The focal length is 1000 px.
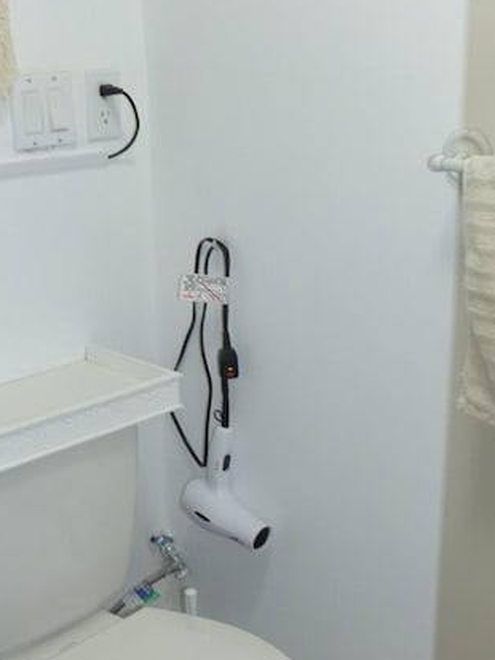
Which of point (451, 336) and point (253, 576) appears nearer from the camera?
point (451, 336)

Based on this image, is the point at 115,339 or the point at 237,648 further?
the point at 115,339

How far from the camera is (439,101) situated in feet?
4.62

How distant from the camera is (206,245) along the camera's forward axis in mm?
1784

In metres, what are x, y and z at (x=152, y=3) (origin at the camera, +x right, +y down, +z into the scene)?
(-0.17, -0.57, 1.75)

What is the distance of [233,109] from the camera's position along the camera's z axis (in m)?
1.67

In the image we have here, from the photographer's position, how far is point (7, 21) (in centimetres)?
152

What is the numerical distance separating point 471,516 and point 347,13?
0.78 metres

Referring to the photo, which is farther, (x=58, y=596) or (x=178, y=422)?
(x=178, y=422)

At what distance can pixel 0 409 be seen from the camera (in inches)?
60.7

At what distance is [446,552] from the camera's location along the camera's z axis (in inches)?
62.3

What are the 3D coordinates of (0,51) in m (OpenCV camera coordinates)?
(-0.37, -0.42, 1.52)

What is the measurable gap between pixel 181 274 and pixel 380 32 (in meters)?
0.60

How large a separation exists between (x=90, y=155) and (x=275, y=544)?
0.77 metres

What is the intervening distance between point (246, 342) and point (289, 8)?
0.57 meters

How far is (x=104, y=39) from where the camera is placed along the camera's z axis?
67.2 inches

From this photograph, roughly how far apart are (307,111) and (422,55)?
0.23 m

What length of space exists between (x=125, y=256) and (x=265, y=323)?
299mm

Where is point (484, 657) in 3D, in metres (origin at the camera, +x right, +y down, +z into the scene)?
(0.38, 0.52, 1.58)

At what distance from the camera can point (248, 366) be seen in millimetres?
1782

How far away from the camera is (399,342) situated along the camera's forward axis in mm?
1548
